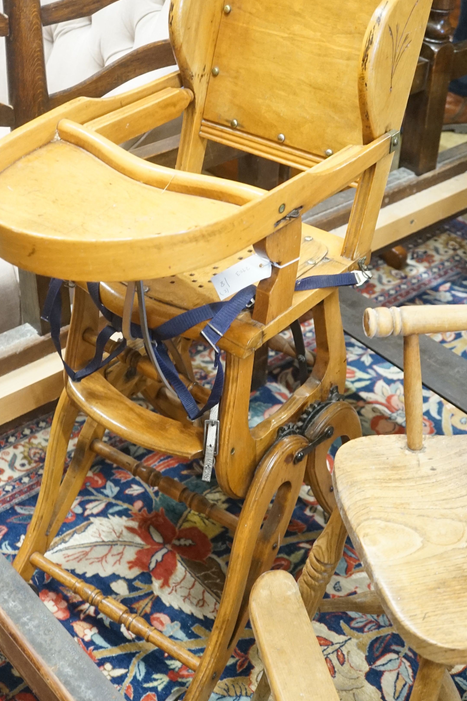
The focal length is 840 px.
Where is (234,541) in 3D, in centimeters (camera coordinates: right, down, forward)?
(0, 30, 135)

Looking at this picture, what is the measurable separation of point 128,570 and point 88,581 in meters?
0.08

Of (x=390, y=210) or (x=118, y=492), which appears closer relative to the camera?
(x=118, y=492)

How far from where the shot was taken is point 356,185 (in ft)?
4.55

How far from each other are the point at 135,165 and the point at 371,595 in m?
0.81

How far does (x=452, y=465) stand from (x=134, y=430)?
1.58 ft

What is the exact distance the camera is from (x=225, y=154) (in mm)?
1930

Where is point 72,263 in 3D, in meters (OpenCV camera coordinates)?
(-0.19, -0.10, 0.99)

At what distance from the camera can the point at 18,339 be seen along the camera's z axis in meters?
1.74

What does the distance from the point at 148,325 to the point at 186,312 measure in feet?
0.37

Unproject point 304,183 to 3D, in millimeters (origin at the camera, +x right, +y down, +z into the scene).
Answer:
(98, -230, 1157)

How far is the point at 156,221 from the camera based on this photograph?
1.06 meters

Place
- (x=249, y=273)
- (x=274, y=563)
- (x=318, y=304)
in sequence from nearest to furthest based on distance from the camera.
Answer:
(x=249, y=273)
(x=318, y=304)
(x=274, y=563)

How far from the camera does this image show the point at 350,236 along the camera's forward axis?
140cm

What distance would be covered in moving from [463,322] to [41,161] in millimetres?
637

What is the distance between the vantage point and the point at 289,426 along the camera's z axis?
139 centimetres

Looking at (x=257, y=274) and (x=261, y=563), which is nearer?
(x=257, y=274)

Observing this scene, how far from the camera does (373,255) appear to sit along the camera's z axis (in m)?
2.51

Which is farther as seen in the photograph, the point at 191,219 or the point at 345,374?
the point at 345,374

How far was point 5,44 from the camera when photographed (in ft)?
5.06

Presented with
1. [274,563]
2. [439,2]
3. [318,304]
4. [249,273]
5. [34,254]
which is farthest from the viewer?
[439,2]

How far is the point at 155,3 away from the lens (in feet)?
6.49

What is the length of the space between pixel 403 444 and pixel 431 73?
49.4 inches
